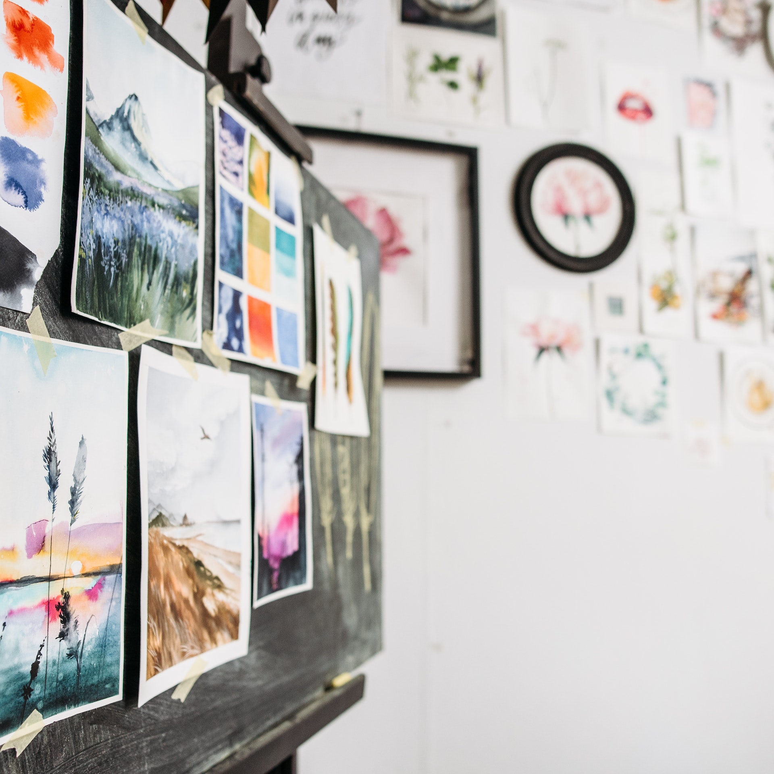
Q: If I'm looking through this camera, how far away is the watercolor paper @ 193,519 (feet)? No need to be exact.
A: 3
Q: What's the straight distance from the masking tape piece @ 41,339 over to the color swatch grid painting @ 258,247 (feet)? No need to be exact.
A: 1
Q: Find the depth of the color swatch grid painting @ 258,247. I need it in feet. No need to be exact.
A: 3
